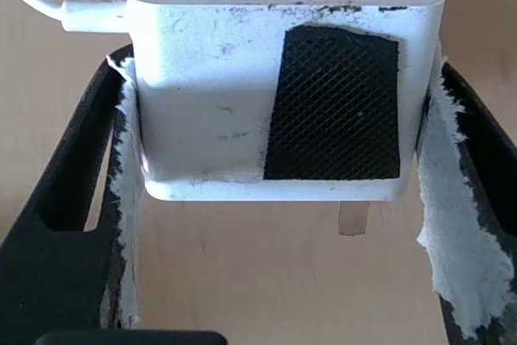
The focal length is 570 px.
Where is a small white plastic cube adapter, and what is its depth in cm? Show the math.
Location: (213, 9)
Endpoints: (137, 79), (428, 79)
Span in the image = 428 - 137 = 291 px
Physical span ≈ 5.6 cm
Depth = focal length * physical span / span in the image = 570 * 5.6 / 291 = 11.0 cm
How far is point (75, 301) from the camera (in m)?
0.071
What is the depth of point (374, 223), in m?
0.197
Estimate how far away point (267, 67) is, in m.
0.106
